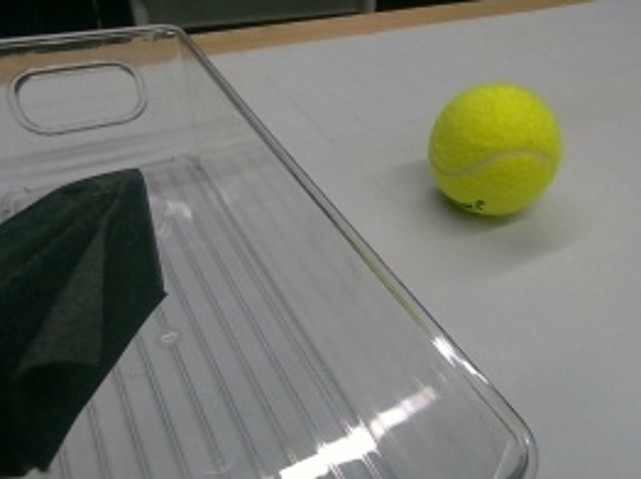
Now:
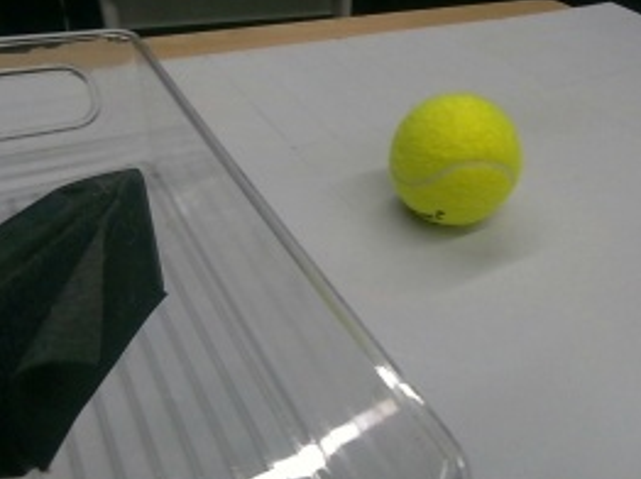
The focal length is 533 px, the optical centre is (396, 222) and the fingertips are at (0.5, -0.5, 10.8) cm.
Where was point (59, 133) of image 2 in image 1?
[107, 127]
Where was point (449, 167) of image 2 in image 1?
[490, 156]
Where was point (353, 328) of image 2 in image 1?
[412, 310]
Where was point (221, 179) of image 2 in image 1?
[264, 171]
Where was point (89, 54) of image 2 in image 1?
[138, 51]
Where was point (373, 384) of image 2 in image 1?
[432, 364]
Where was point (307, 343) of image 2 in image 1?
[359, 327]
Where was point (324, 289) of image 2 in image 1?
[382, 273]
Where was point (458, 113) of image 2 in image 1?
[499, 102]
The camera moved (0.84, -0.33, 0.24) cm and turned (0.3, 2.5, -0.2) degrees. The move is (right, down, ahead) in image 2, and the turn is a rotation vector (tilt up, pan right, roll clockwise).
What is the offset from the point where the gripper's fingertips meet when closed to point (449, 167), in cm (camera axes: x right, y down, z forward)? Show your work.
In image 1: (490, 156)
Lens distortion: small
With the camera's turn undone = (490, 156) rotated by (-0.3, -2.5, 0.2) degrees = (466, 160)
Parallax in x = 466 - 449 = 17 px
Pixels from centre = 466 - 396 = 70 px
Depth = (focal length × move right - pixels from centre × move ahead) / parallax = (533 × 0.84 - 70 × 0.24) / 17 = (447.72 - 16.8) / 17 = 430.92 / 17 = 25.3 cm
Right of the camera = (x - centre x) × depth / focal length = (449 - 396) × 25.3 / 533 = 2.5 cm
Down from the camera = (y - centre y) × depth / focal length = (167 - 222) × 25.3 / 533 = -2.6 cm
From the fingertips = (right, down, depth) - fingertips = (2.5, -2.6, 25.3) - (0.5, -0.5, 10.8) = (2.0, -2.1, 14.5) cm
Between the fingers? no
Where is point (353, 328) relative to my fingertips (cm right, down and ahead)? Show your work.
In image 1: (412, 310)
Lens distortion: small
With the camera's turn undone = (412, 310) rotated by (-0.3, -2.5, 0.2) degrees = (388, 313)
Parallax in x = 388 - 353 = 35 px
Pixels from centre = 388 - 396 = -8 px
Depth = (focal length × move right - pixels from centre × move ahead) / parallax = (533 × 0.84 - (-8) × 0.24) / 35 = (447.72 - (-1.92)) / 35 = 449.64 / 35 = 12.8 cm
Right of the camera = (x - centre x) × depth / focal length = (353 - 396) × 12.8 / 533 = -1.0 cm
Down from the camera = (y - centre y) × depth / focal length = (328 - 222) × 12.8 / 533 = 2.5 cm
From the fingertips = (right, down, depth) - fingertips = (-1.0, 2.5, 12.8) - (0.5, -0.5, 10.8) = (-1.5, 3.0, 2.0) cm
Between the fingers? no
